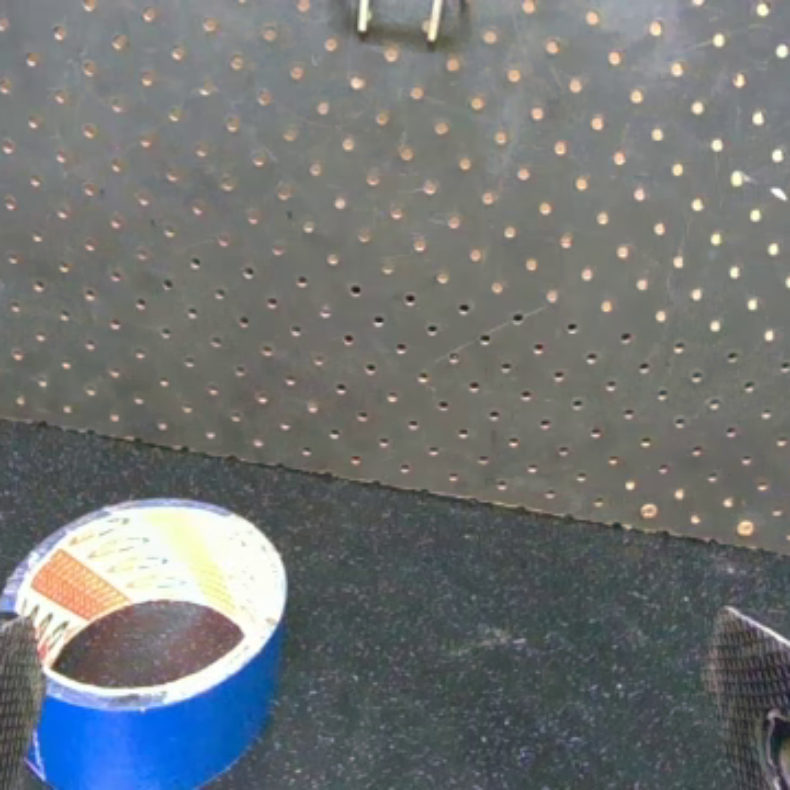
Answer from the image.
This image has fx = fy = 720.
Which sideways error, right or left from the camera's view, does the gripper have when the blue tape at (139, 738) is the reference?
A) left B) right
B) right
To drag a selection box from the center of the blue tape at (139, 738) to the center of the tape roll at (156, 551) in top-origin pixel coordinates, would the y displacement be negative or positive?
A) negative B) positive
A) negative
